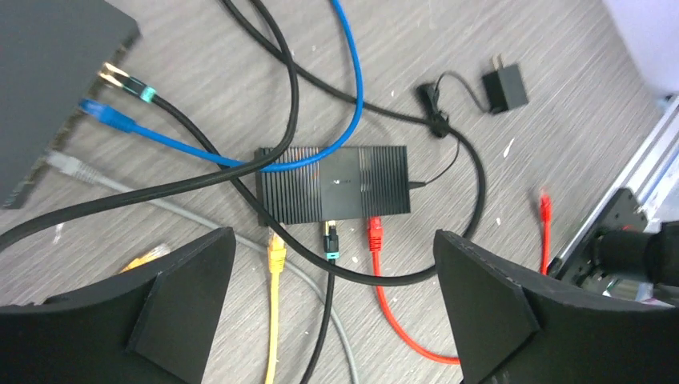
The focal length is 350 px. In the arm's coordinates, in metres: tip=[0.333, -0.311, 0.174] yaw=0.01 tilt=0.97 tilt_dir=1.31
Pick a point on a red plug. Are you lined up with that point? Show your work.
Red plug: at (375, 231)
Where the gripper would land, going straight down: (273, 224)
Gap right in the picture ≈ 0.100 m
Gap up in the picture ≈ -0.010 m
Picture right, in the arm's axes = (cos(yaw), sin(yaw)) = (cos(0.01), sin(0.01)) = (1.000, 0.010)
Picture up, in the arm's axes = (-sin(yaw), cos(yaw)) = (-0.010, 1.000)
Move = gap right × picture right + gap up × picture up = 0.100 × (1.000, 0.010) + (-0.010) × (-0.010, 1.000) = (0.100, -0.009) m
New position = tip + move = (0.333, -0.311) + (0.100, -0.009) = (0.433, -0.320) m
Length of the move = √(0.100² + (-0.009)²) = 0.100 m
Lined up (within 0.02 m)? 0.100 ≥ 0.02, so no
